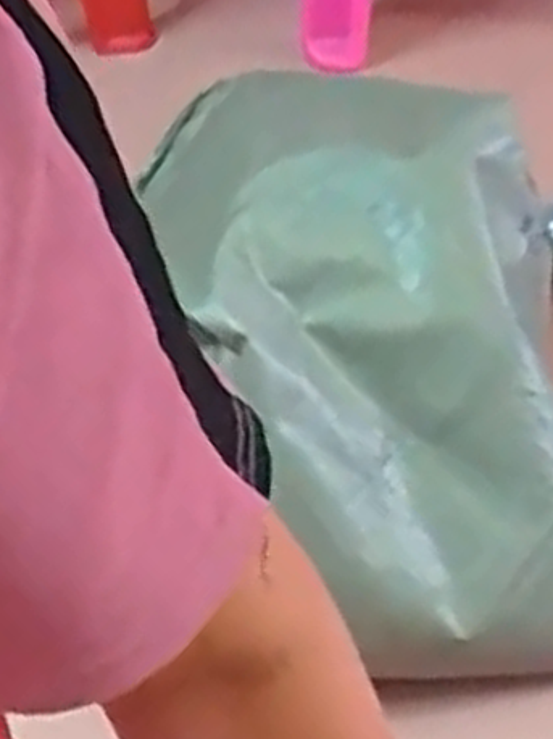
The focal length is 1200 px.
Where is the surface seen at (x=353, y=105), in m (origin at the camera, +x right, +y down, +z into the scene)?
(0.060, -0.204, 0.922)

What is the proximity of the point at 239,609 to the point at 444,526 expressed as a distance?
0.49 meters

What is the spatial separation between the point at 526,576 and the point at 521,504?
0.05 meters

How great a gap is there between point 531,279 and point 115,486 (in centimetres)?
76.6

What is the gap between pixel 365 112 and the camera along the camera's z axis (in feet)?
2.99

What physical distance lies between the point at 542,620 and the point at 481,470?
0.385ft

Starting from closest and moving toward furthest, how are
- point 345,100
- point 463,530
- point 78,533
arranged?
point 78,533
point 463,530
point 345,100

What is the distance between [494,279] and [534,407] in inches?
3.81

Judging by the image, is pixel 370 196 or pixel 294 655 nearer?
pixel 294 655

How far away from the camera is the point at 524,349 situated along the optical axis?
2.763ft

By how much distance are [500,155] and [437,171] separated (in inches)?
3.43

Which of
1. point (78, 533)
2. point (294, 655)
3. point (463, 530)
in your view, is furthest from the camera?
point (463, 530)

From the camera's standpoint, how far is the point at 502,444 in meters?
0.82

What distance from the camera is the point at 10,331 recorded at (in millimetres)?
200

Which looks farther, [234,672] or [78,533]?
[234,672]

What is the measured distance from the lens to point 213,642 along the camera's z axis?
14.10 inches

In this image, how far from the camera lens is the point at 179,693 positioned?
36.4cm

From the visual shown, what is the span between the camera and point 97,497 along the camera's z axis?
0.24 m

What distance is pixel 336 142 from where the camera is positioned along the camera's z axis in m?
0.89

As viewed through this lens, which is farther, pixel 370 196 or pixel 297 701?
pixel 370 196

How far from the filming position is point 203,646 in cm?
35.9

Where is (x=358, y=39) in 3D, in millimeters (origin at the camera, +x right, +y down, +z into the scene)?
(95, -381, 1378)

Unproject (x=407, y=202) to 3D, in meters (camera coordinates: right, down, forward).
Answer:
(0.093, -0.119, 0.852)
